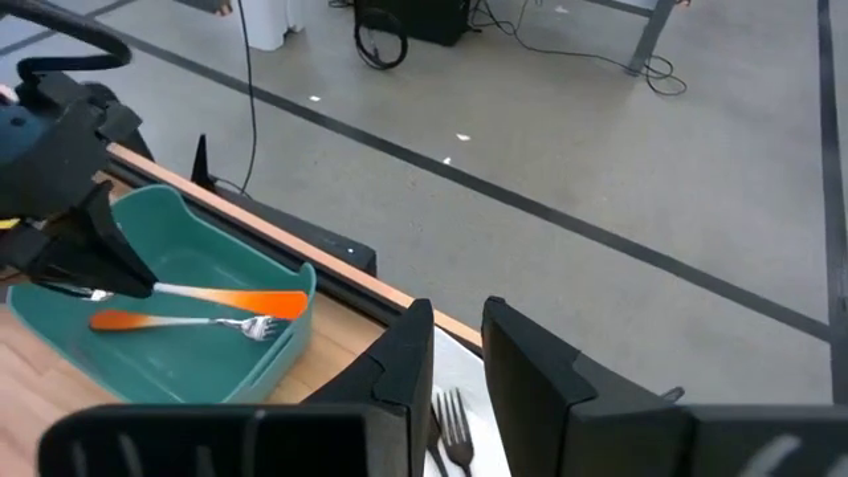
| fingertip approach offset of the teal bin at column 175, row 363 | 21cm |
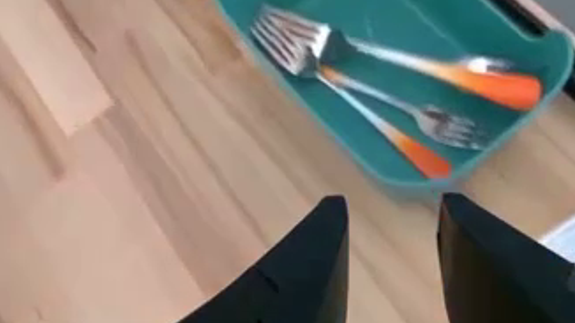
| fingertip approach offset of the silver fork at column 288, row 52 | 31cm |
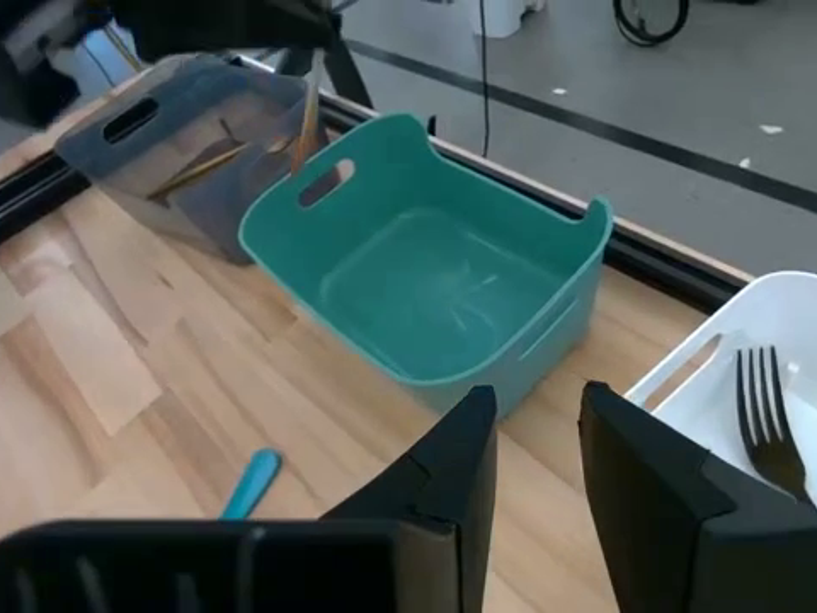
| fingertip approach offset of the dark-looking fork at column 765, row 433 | 13cm |
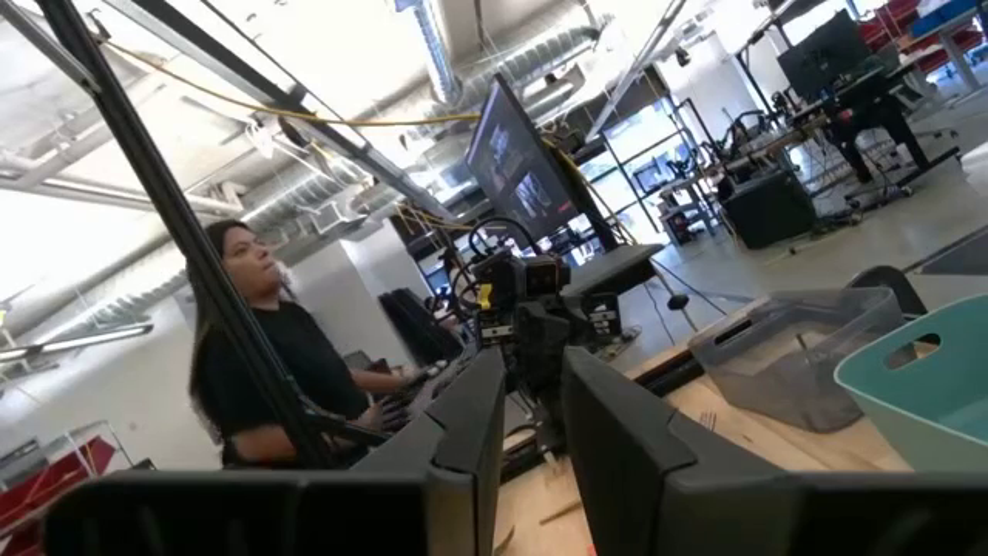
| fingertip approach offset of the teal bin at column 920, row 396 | 24cm |
